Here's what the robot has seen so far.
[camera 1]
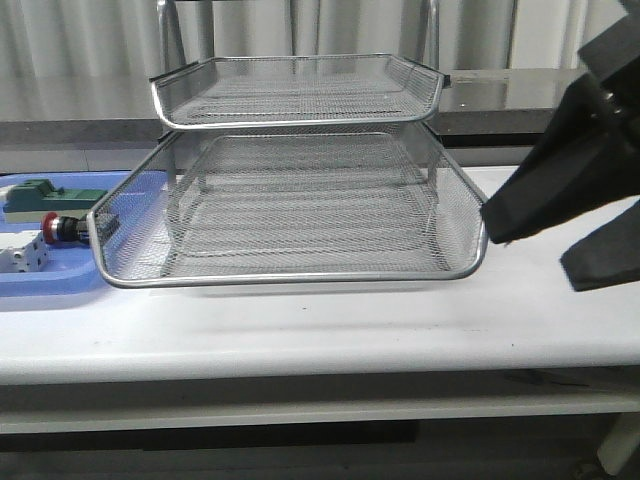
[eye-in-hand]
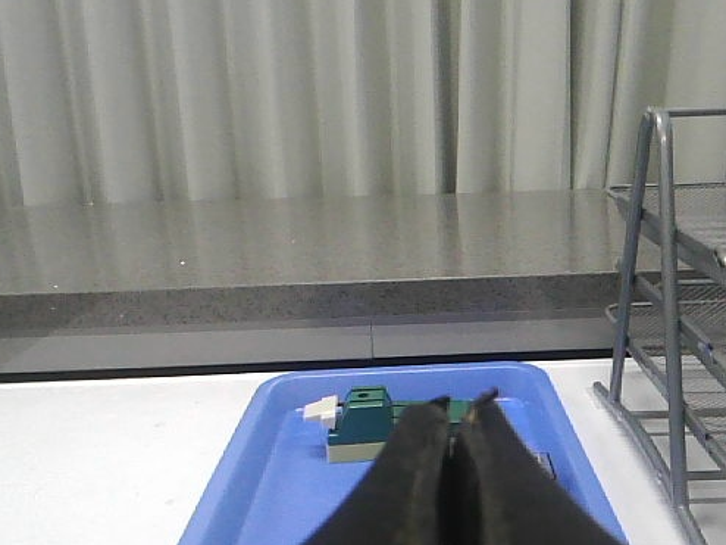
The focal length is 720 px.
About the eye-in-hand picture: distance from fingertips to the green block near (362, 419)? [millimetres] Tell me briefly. About 446 mm.
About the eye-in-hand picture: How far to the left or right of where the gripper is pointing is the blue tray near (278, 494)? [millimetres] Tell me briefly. 116 mm left to line up with the blue tray near (278, 494).
